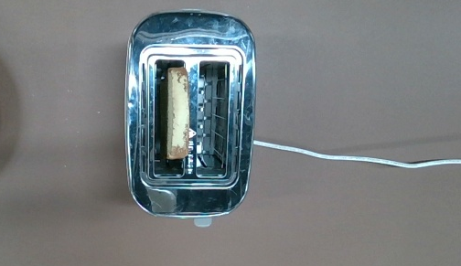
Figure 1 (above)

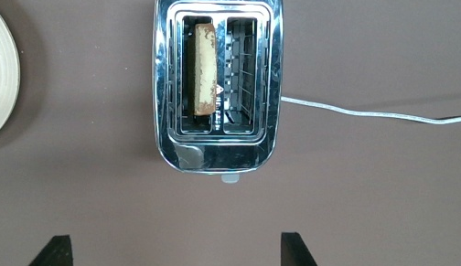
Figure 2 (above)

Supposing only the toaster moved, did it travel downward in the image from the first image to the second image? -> No.
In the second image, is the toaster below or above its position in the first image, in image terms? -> Above.
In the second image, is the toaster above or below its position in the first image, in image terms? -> Above.
